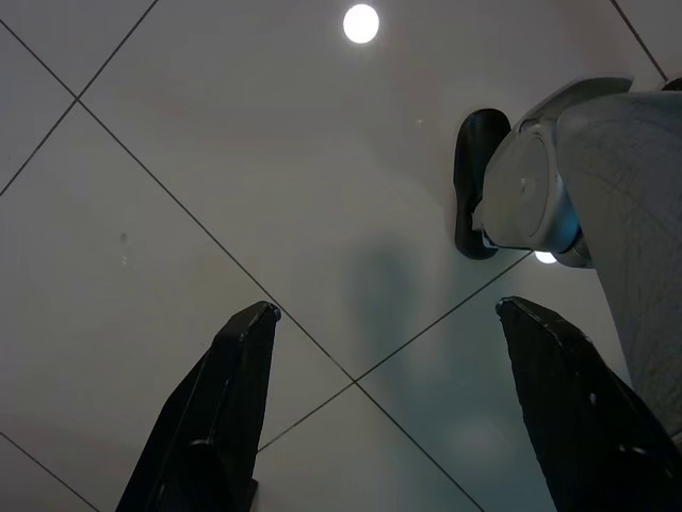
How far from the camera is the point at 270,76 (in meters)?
0.58

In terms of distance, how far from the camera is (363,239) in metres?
0.63

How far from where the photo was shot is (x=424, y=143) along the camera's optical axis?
0.59 meters

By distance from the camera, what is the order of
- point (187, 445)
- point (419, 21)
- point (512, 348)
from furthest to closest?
1. point (419, 21)
2. point (512, 348)
3. point (187, 445)

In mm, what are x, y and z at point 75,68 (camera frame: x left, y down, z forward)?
(375, -257, 599)

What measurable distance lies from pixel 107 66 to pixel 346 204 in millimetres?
381

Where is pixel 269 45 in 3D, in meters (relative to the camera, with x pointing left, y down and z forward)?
(0.100, -0.274, 0.569)

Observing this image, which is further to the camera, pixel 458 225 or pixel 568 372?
pixel 458 225

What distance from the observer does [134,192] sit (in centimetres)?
64.2

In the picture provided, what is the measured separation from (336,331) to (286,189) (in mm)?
228

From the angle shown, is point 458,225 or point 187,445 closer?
point 187,445

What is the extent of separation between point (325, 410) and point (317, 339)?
0.12 m

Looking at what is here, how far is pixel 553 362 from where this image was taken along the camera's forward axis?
8.4 cm

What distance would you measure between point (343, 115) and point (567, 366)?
54.8 cm

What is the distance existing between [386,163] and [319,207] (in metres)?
0.11

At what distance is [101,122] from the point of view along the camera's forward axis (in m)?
0.62

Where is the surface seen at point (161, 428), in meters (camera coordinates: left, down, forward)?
(0.030, 0.028, 0.071)

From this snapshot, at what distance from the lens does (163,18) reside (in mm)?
573

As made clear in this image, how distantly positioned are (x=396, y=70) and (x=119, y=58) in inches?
14.88

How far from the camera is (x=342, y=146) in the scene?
59.5cm

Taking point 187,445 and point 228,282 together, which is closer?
point 187,445

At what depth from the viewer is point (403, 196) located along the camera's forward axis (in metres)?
0.61

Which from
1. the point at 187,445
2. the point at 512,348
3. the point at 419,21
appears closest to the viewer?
the point at 187,445
